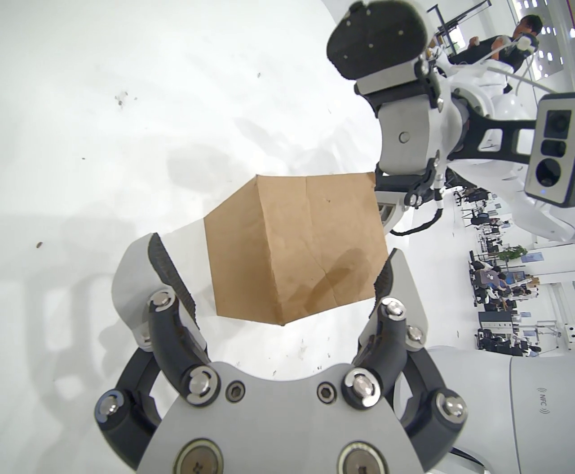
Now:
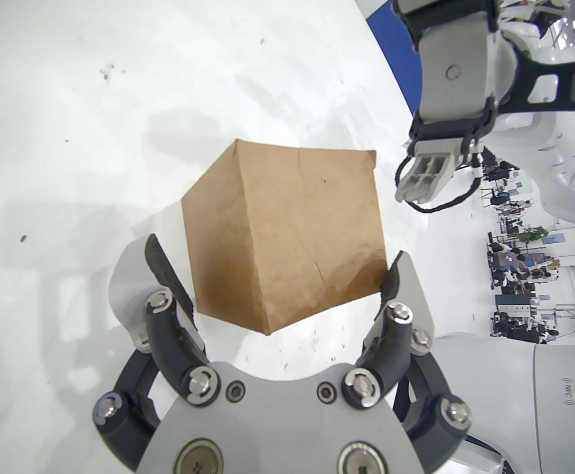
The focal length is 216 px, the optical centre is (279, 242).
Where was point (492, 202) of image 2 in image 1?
[473, 222]
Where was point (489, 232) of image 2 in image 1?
[471, 251]
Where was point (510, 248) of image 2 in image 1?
[491, 267]
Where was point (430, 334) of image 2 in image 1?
moved
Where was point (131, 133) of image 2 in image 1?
[145, 159]
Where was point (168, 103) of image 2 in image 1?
[178, 133]
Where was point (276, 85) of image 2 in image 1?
[271, 117]
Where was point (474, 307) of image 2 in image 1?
[458, 323]
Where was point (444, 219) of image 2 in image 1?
[428, 238]
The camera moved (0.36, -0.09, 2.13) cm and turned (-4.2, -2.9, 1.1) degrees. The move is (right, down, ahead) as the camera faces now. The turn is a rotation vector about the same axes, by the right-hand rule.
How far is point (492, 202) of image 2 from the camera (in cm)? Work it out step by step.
In image 1: (473, 222)
Lens distortion: too large to triangulate
Estimated depth: about 536.5 cm
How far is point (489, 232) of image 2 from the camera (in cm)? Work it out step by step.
In image 1: (471, 251)
Lens distortion: too large to triangulate
Estimated depth: about 534.8 cm
